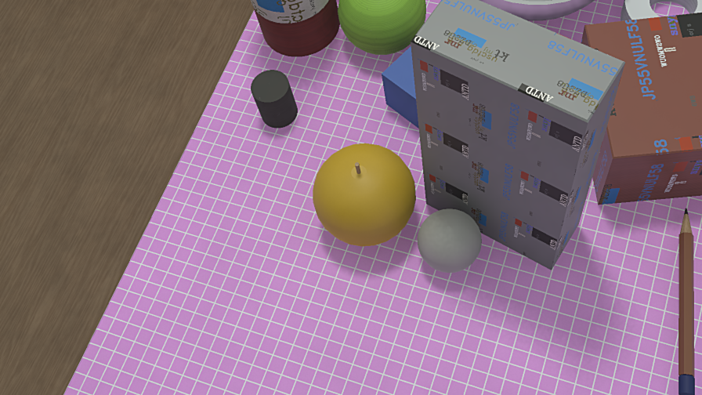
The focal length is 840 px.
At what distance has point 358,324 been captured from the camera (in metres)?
0.53

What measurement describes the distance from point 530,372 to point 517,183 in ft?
0.40

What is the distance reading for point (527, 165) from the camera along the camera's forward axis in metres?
0.43

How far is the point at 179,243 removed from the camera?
56.6 centimetres

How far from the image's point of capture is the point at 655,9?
603 millimetres

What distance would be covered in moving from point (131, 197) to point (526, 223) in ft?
3.05

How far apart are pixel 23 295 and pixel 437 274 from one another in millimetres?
906

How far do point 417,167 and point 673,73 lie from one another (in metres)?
0.17

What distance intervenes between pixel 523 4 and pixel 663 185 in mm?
149

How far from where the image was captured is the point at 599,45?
0.52 m

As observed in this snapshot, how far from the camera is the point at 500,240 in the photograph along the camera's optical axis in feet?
1.75

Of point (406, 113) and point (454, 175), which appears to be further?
point (406, 113)

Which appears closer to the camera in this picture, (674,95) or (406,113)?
(674,95)

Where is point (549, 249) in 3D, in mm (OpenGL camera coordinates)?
(119, -31, -500)

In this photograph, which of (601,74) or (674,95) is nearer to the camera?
(601,74)

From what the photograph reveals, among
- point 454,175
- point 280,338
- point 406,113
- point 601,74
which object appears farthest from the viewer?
point 406,113

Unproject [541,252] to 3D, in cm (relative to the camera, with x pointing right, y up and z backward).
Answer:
(11.6, -3.4, -51.1)

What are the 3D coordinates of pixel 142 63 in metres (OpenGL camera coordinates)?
(-0.353, 0.226, -1.419)

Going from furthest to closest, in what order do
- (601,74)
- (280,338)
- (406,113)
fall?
1. (406,113)
2. (280,338)
3. (601,74)

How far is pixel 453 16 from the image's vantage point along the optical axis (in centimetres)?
40.1

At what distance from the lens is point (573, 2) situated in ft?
1.82

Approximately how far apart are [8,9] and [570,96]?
1.38m

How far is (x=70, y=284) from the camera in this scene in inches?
49.22
